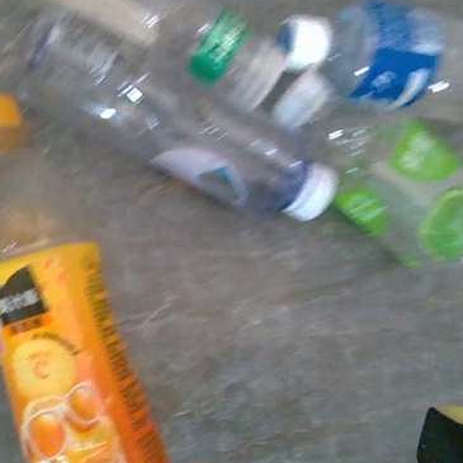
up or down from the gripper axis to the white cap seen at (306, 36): up
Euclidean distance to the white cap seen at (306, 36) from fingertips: 266 mm
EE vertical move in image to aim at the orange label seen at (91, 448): down
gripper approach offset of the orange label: 80 mm
